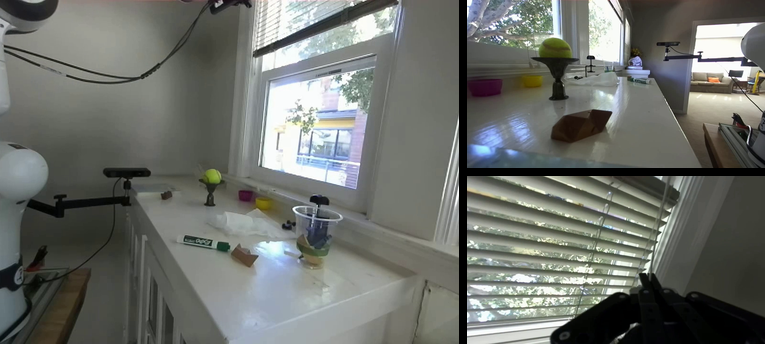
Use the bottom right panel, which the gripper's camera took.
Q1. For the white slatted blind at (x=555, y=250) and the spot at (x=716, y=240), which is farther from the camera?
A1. The spot at (x=716, y=240).

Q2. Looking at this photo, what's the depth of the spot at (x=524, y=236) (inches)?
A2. Roughly 10.7 in.

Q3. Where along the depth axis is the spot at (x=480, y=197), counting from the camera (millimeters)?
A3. Roughly 213 mm.

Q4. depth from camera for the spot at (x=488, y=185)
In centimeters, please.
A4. Roughly 21.0 cm.

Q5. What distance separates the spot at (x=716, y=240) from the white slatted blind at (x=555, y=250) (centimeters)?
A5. Roughly 35.1 cm.

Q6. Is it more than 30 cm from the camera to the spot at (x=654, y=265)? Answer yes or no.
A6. Yes.

